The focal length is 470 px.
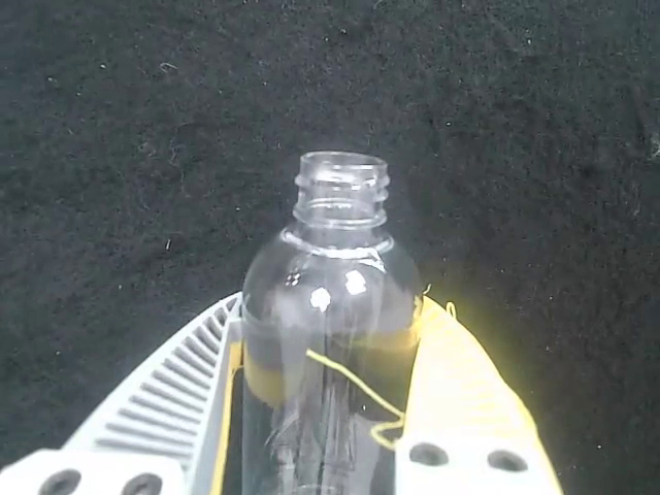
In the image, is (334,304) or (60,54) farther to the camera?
(60,54)

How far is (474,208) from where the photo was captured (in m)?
0.171

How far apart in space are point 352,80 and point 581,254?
10.8cm

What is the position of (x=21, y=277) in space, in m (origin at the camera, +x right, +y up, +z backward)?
(-0.088, -0.011, -0.140)

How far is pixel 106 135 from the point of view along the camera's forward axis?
0.149 m

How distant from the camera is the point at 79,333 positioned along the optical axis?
0.140 meters

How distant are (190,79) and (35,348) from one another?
9.6 cm

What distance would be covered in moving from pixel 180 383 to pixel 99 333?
59 mm

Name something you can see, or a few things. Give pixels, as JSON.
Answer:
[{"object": "clear bottle", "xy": [338, 257]}]

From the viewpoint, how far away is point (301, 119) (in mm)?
163

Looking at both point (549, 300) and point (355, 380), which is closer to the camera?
point (355, 380)

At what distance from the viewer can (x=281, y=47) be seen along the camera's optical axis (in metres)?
0.167

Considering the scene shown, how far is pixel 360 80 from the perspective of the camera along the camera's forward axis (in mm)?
171

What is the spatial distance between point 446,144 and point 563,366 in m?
0.090

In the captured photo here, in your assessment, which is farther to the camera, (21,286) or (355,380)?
(21,286)

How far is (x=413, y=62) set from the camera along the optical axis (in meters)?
0.176

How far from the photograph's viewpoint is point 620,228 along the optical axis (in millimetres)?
183

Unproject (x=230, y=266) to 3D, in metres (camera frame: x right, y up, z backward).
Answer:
(-0.028, -0.008, -0.149)
